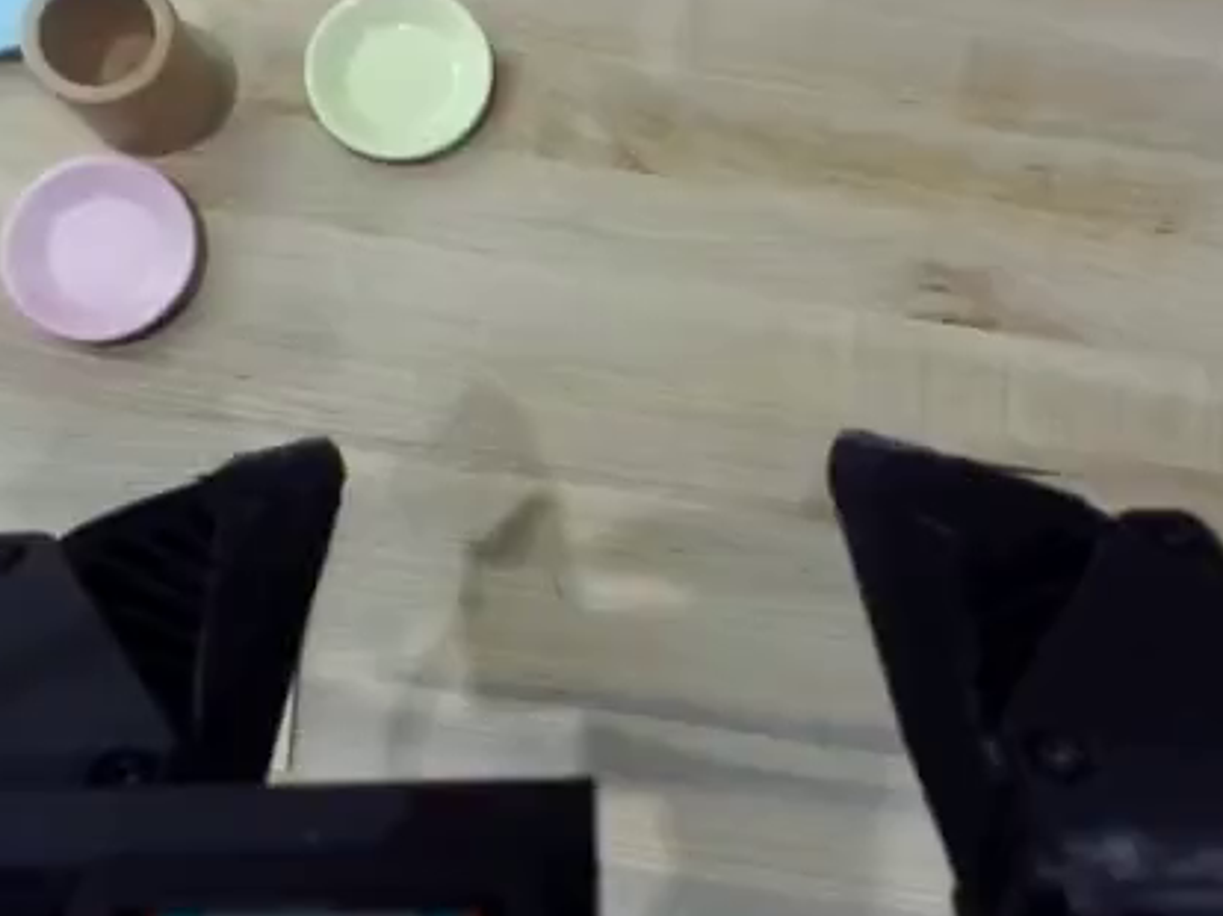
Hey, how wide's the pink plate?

3.1 inches.

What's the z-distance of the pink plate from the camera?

17.8 inches.

